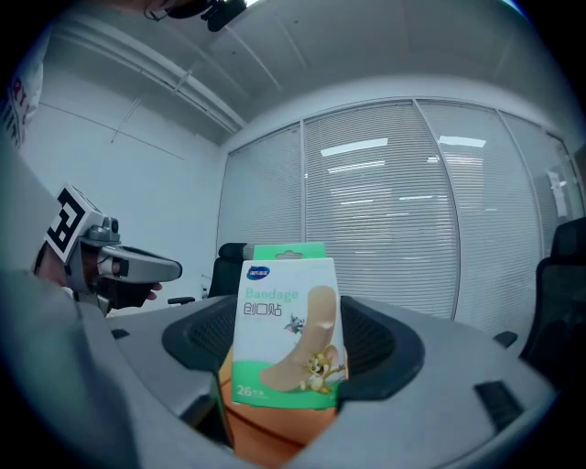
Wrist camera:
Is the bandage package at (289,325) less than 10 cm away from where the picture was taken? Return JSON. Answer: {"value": true}
